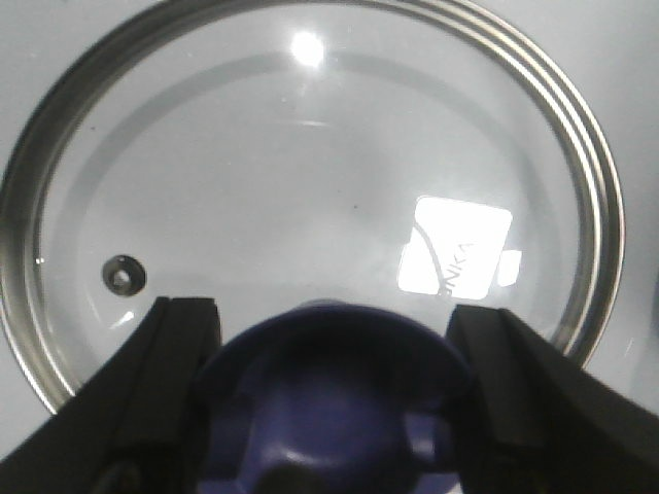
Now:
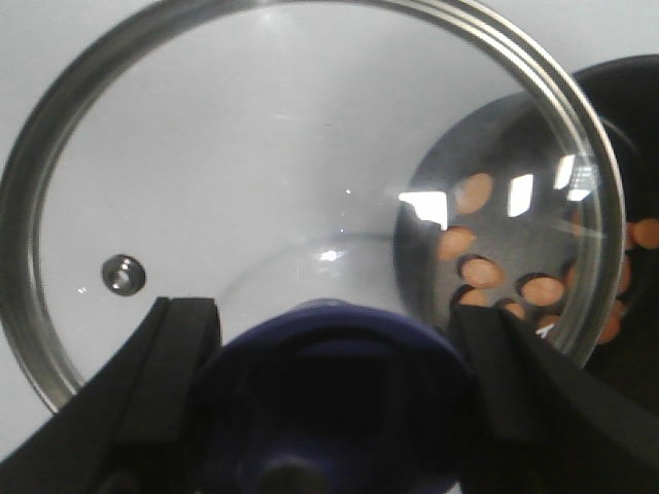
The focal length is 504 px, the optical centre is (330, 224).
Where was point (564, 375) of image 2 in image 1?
on the gripper
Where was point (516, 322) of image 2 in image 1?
on the gripper
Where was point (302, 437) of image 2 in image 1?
moved
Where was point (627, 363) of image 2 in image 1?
out of view
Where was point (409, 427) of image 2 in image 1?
moved
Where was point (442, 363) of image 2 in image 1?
on the gripper
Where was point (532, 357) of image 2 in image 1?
on the gripper
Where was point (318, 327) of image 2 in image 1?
on the gripper
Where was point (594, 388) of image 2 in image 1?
on the gripper
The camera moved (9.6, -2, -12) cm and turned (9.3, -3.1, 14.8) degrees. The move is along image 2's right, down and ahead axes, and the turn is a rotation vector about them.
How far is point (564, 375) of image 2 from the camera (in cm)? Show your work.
Same point in image 1: it moves with the camera, so can't triangulate
Depth: about 8.2 cm
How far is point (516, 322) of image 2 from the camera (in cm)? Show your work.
Same point in image 1: it moves with the camera, so can't triangulate
Depth: about 10.0 cm
